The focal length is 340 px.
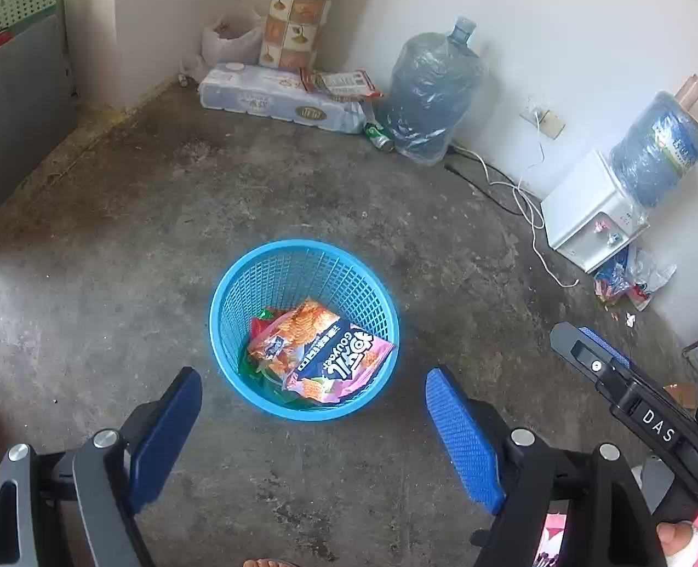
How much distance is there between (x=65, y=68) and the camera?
521 mm

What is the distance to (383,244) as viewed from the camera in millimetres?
814

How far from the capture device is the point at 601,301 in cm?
107.7

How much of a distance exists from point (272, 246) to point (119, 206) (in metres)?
0.47

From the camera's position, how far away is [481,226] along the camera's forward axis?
983mm

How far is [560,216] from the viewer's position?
3.502 ft

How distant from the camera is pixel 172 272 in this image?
611mm

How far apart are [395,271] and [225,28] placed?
3.402 feet

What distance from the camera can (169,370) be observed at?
52.5cm

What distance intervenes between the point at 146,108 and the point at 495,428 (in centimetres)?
114.3

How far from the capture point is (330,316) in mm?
491

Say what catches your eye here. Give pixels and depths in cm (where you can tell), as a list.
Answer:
- blue mesh basket (304,330)
- plastic-wrapped water jug (429,95)
- snack bag (330,358): 44.5 cm
- white water dispenser (593,215)

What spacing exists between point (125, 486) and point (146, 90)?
115.2cm

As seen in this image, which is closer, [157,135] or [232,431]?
[232,431]

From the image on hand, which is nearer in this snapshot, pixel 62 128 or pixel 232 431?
pixel 232 431

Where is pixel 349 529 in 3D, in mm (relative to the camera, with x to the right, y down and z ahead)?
(13, 444, 492)

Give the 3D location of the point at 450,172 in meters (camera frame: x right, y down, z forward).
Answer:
(0.350, -0.373, 1.066)

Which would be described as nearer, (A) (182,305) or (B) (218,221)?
(A) (182,305)
